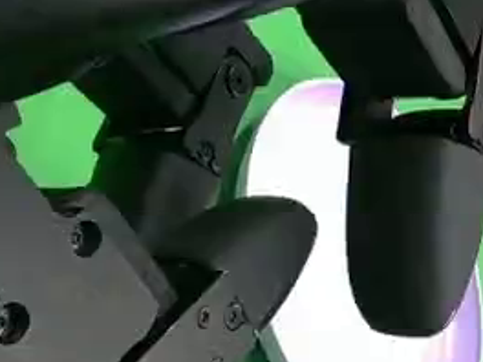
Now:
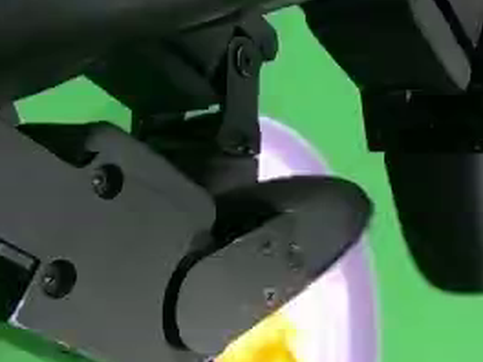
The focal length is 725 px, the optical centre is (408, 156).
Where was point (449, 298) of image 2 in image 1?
out of view
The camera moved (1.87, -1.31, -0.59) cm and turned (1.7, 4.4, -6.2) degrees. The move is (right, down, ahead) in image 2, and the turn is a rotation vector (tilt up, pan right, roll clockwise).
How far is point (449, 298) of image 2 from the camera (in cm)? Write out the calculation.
Match in image 1: out of view, so can't triangulate
Estimated depth ≈ 64.1 cm
